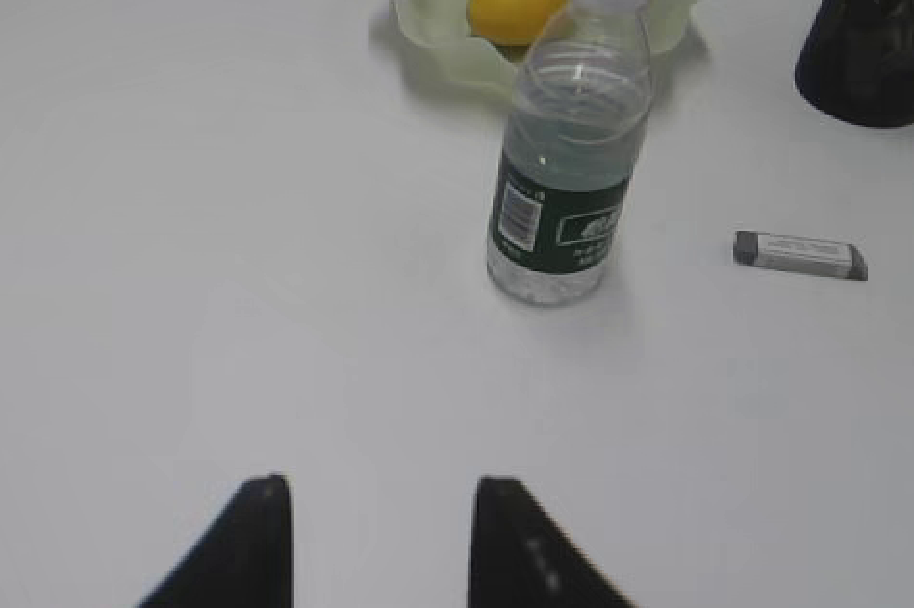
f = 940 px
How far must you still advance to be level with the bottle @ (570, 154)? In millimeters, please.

286 mm along the approach axis.

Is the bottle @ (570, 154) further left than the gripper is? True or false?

false

